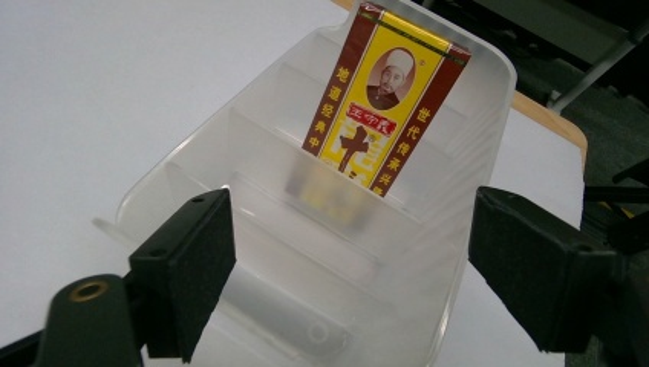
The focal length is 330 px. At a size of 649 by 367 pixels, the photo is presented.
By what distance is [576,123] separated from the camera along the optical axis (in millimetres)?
1597

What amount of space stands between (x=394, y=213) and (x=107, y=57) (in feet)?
0.840

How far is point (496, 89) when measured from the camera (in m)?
0.228

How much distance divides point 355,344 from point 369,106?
0.453ft

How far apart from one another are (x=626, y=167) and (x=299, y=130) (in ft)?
6.172

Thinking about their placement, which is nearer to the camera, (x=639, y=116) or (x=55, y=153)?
(x=55, y=153)

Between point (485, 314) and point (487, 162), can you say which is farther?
point (485, 314)

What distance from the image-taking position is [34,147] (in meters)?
0.213

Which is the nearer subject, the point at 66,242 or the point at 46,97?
the point at 66,242

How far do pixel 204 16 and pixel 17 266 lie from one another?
0.254 metres

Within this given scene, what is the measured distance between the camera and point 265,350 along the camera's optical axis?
7.34 inches

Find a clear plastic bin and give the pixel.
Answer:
(190, 164)

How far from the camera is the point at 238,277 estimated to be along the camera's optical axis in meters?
0.202

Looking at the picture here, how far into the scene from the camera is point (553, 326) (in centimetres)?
6.8

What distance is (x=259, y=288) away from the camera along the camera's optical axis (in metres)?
0.202

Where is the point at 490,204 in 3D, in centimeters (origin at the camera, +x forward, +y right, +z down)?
(8.6, 4.3, 0.5)

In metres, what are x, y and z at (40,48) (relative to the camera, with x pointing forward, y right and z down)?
(0.254, -0.218, -0.104)

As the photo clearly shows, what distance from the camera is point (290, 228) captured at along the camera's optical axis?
224mm
